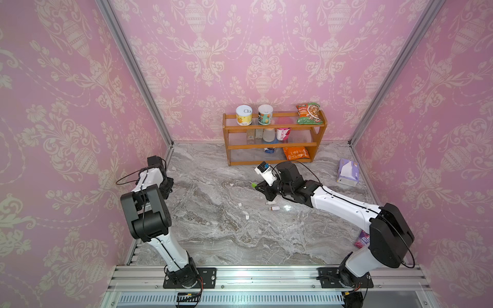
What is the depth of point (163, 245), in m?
0.553
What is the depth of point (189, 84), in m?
0.961
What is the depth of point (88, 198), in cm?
65.5
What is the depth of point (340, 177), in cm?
100.5
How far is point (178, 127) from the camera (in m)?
1.176
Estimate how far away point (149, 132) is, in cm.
102.6
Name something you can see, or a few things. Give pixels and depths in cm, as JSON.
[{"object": "wooden shelf rack", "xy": [285, 140], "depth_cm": 99.5}, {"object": "green red snack packet", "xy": [309, 113], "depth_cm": 88.8}, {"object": "purple tissue box", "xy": [348, 174], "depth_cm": 99.8}, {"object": "orange snack bag", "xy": [297, 152], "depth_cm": 111.4}, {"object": "aluminium front rail", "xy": [115, 278], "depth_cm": 78.1}, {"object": "pink white cup", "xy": [283, 134], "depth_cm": 98.4}]
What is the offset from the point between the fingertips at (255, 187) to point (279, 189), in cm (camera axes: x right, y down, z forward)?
8.6, -1.0, -11.7
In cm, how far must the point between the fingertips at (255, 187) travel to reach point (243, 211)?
18.2
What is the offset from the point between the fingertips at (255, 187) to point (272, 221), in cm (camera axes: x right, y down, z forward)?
8.1, 17.2, 7.7
